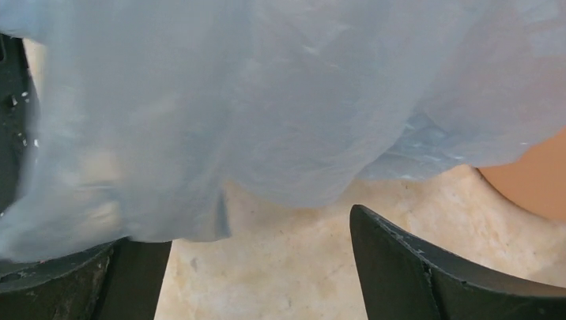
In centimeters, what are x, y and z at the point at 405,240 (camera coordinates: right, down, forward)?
(3.7, 2.4, 10.3)

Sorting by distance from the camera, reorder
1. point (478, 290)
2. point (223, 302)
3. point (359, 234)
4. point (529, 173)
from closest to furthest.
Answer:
point (478, 290), point (359, 234), point (223, 302), point (529, 173)

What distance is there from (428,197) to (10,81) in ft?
1.223

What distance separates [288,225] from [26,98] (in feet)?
0.775

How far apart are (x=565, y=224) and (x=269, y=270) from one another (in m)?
0.301

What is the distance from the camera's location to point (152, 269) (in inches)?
4.69

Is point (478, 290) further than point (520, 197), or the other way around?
point (520, 197)

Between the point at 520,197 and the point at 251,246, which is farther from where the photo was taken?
the point at 520,197

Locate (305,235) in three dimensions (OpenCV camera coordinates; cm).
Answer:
(1.8, 6.2, 28.3)

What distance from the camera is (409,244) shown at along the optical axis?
100mm

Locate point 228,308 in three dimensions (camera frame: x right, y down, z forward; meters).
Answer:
(-0.041, 0.111, 0.252)

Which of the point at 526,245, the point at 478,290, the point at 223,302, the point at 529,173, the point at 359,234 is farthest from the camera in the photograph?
the point at 526,245

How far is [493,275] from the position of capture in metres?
0.078

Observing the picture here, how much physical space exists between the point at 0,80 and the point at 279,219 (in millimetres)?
253

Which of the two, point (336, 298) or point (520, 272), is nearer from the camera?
point (336, 298)

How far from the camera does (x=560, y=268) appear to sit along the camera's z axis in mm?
326

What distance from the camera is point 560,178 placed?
10.66 inches

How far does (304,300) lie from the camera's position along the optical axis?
0.266 metres

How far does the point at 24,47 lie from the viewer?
280 millimetres

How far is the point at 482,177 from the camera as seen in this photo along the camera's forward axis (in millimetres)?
340

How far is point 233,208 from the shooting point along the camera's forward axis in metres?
0.277

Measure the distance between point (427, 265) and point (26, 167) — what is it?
0.930 ft

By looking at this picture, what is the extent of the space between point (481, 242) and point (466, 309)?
11.63 inches
